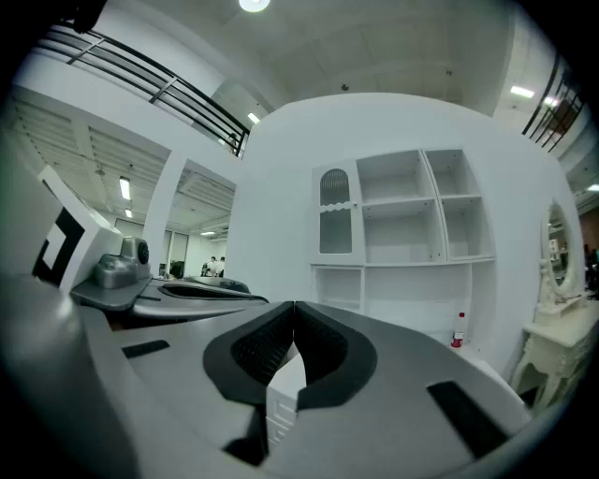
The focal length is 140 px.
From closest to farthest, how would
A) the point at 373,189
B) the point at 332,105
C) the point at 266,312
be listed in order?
the point at 266,312
the point at 373,189
the point at 332,105

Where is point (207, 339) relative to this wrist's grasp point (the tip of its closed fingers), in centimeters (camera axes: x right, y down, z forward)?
(-3.5, -0.3, -5.5)

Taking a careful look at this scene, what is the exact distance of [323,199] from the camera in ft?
2.76

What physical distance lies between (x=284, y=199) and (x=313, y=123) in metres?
1.01

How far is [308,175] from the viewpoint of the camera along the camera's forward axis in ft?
4.16

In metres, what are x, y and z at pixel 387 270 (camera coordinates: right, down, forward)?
(0.574, 0.227, 0.782)

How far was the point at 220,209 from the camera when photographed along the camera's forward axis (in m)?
2.96

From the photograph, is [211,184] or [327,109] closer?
[327,109]

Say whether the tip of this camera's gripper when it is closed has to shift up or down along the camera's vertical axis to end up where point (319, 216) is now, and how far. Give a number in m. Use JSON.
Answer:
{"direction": "up", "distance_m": 0.161}

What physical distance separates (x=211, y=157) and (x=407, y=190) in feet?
7.04

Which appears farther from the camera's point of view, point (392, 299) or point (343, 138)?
point (343, 138)

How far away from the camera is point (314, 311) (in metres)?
0.09

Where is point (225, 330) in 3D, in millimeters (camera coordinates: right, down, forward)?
(-37, 50, 61)

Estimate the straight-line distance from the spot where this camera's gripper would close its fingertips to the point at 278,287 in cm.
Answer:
117.5

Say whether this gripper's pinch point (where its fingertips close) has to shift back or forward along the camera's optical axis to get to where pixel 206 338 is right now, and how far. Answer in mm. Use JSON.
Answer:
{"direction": "back", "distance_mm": 54}

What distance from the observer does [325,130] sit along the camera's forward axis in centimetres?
128.4

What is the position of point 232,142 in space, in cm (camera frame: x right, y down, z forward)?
(-112.0, -162.1, 211.7)

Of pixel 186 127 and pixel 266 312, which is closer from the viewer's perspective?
pixel 266 312

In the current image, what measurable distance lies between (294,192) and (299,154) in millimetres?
456

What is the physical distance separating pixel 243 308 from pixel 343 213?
2.470 feet

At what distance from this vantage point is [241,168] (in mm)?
1978

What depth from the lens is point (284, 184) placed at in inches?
55.35

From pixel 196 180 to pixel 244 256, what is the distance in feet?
5.13

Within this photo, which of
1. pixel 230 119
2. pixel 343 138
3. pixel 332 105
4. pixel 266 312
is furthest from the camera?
pixel 230 119

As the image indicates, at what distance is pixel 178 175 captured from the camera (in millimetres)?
1233

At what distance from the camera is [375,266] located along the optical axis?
2.117 ft

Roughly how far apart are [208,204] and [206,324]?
3288 millimetres
